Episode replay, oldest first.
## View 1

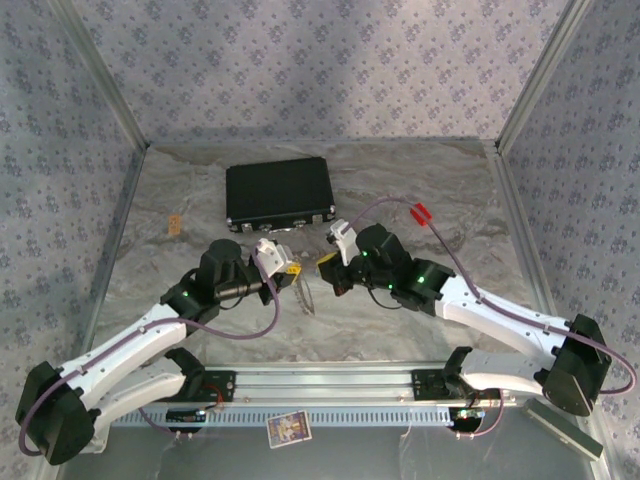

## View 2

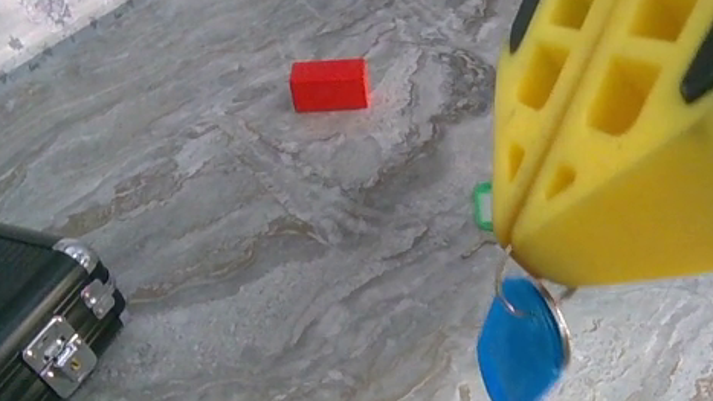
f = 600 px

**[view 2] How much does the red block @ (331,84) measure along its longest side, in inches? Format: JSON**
{"estimate_in": 2.4}

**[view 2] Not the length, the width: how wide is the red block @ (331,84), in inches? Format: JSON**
{"estimate_in": 1.6}

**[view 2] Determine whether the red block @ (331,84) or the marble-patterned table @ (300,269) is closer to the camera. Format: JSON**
{"estimate": "marble-patterned table"}

